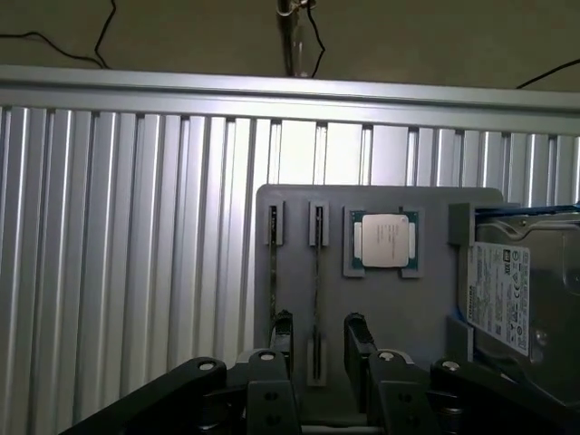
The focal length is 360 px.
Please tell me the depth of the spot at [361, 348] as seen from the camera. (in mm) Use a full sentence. The estimated depth of the spot at [361, 348] from the camera is 124 mm.
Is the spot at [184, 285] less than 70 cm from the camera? Yes
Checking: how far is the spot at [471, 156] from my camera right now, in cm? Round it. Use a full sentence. The spot at [471, 156] lies at roughly 31 cm from the camera.
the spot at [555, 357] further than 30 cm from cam No
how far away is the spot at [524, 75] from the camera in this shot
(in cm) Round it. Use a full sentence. The camera sees the spot at [524, 75] at a depth of 110 cm.
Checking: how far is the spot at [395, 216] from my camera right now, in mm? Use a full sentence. From where the picture was taken, the spot at [395, 216] is about 284 mm away.
